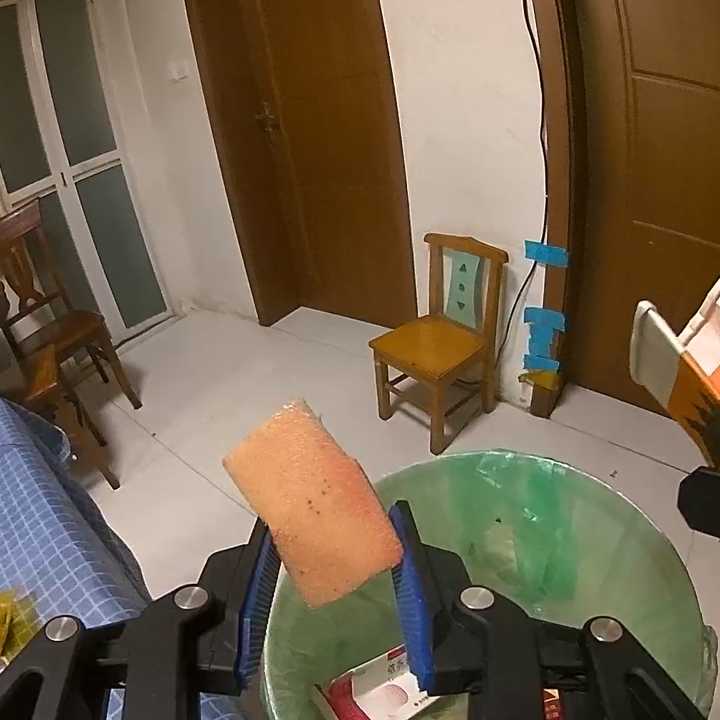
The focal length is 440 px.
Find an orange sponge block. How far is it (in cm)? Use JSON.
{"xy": [314, 501], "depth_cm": 10.0}
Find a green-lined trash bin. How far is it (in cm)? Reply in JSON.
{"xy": [641, 559], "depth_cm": 19.8}
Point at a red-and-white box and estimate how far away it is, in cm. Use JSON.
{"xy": [377, 698], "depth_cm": 24.4}
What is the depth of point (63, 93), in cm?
132.4
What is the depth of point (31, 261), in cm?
147.2
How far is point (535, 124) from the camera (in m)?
0.761
